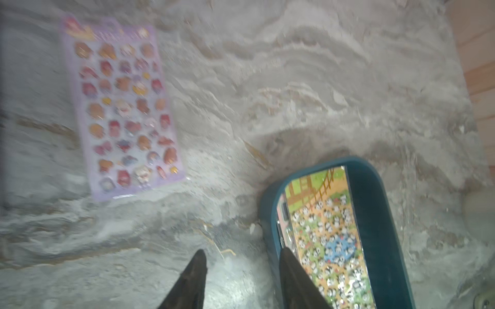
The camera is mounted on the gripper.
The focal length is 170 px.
Estimate how much forward motion is left before the fingertips come level with the lilac sticker sheet @ (123, 106). [centimeters] Digits only. Answer: 14.5
How far does the lilac sticker sheet @ (123, 106) sit to either side of the jaws, in centimeters? Answer: left by 14.0
